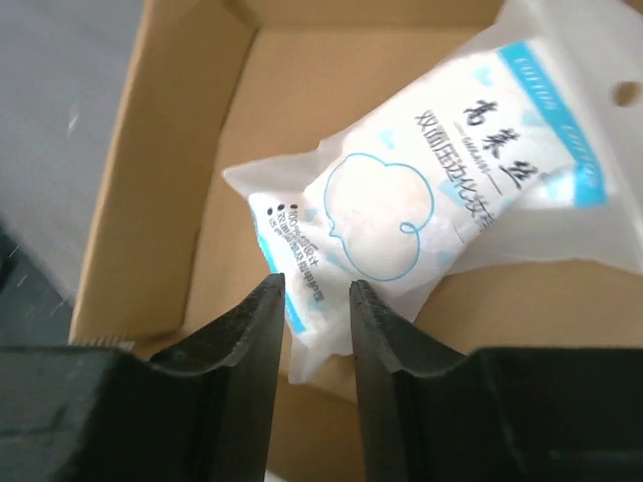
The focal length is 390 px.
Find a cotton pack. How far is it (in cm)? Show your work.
Position in the image: (383, 206)
Endpoints: (274, 270), (575, 121)
Size in pixels = sqrt((575 - 274)**2 + (270 - 121)**2) = 336 px
True size ~ 11.3 cm
Depth = focal length * true size / size in pixels = 390 * 11.3 / 336 = 13.1 cm
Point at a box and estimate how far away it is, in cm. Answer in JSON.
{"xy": [235, 82], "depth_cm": 22.9}
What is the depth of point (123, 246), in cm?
18.4
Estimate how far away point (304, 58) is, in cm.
21.5
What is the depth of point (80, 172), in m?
0.275
